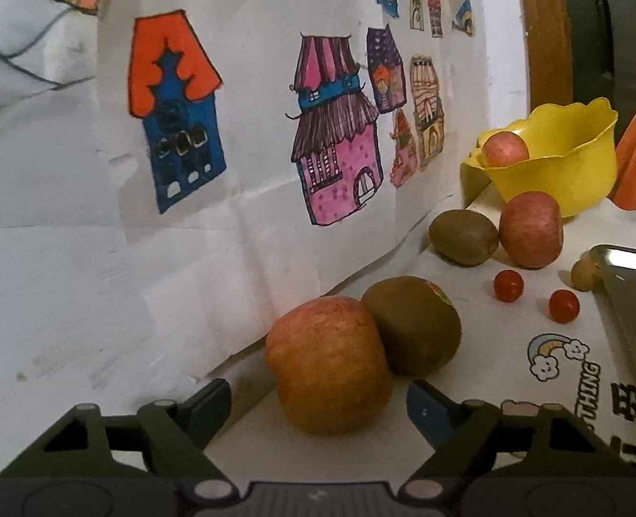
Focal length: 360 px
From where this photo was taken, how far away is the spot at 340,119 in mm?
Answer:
201
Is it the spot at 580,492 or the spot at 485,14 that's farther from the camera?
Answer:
spot at 485,14
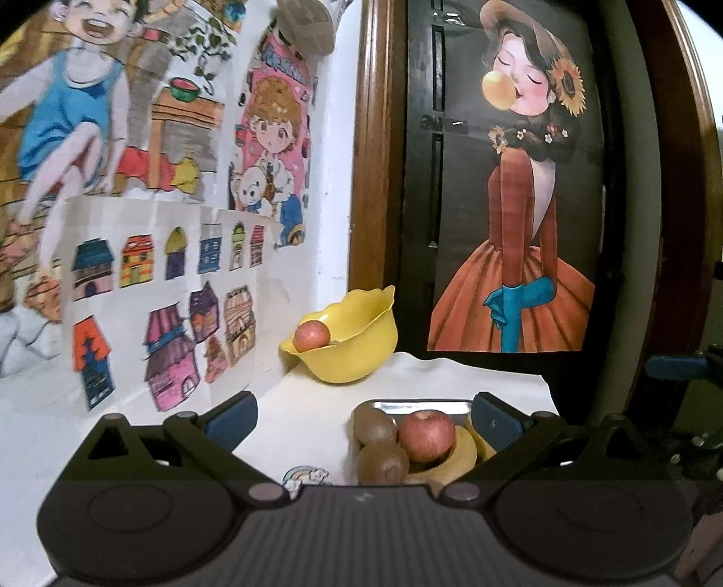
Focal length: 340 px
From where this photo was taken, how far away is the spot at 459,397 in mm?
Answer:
553
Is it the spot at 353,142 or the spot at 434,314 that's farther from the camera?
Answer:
spot at 434,314
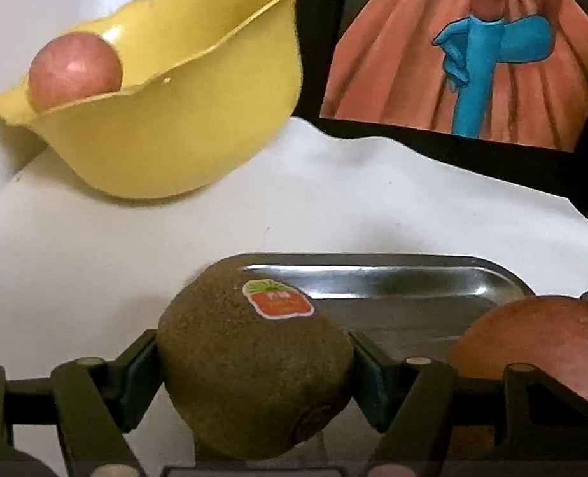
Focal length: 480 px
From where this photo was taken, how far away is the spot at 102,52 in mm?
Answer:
270
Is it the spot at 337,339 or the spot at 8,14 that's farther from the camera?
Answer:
spot at 8,14
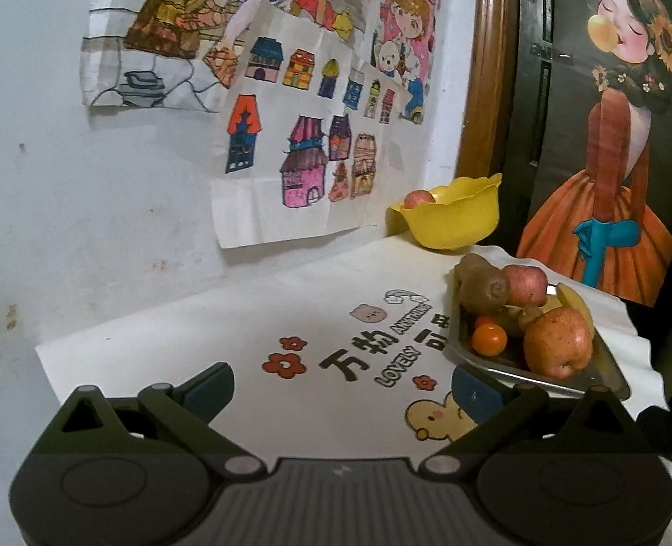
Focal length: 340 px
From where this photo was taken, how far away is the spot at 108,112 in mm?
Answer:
194
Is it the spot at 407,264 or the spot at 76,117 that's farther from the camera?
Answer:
spot at 407,264
